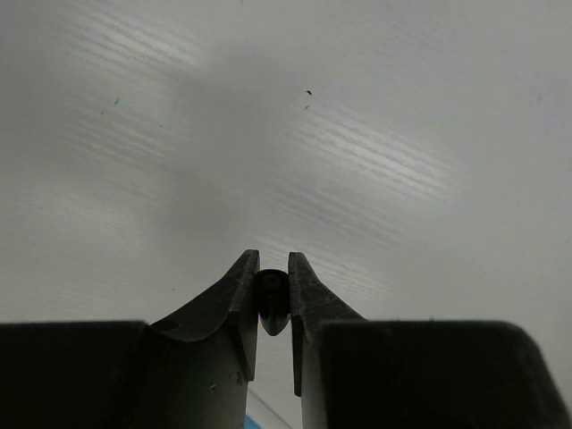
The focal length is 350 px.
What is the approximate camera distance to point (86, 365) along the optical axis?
0.03 m

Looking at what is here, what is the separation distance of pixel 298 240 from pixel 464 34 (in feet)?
0.49

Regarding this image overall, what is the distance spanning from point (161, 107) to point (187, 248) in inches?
3.04

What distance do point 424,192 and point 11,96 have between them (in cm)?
22.4

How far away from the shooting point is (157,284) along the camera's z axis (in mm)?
203

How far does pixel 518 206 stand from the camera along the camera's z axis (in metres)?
0.24

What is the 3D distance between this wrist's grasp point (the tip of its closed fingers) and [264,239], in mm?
58

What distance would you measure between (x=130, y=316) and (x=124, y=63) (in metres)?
0.14

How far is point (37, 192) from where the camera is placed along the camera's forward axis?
174mm

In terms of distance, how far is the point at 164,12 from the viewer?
160 mm

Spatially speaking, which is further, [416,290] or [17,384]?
[416,290]

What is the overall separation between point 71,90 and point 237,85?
0.08m

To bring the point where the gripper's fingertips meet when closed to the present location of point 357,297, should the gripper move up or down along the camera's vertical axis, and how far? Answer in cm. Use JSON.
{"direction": "down", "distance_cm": 3.6}

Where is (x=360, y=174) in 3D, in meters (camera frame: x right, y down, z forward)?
(0.042, -0.026, 0.206)

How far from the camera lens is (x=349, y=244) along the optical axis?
219 millimetres

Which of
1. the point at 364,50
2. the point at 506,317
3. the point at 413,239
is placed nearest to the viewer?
the point at 364,50

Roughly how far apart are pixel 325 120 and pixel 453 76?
0.08 metres

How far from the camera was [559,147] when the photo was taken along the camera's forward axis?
228 mm

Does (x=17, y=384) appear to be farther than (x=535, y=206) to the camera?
No

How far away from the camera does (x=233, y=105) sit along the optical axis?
0.18 m

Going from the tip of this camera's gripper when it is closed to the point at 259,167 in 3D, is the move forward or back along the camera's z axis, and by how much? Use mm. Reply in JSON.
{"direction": "forward", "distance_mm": 43}

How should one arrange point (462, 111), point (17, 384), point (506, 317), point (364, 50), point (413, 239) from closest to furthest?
point (17, 384) → point (364, 50) → point (462, 111) → point (413, 239) → point (506, 317)

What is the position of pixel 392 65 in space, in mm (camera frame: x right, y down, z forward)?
(57, -84, 189)

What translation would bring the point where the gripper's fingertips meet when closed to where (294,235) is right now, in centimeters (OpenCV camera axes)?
(0.9, -0.7, 6.1)

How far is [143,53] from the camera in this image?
164 millimetres

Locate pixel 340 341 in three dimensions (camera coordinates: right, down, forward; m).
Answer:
(0.005, 0.012, 0.033)

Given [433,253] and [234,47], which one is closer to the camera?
[234,47]
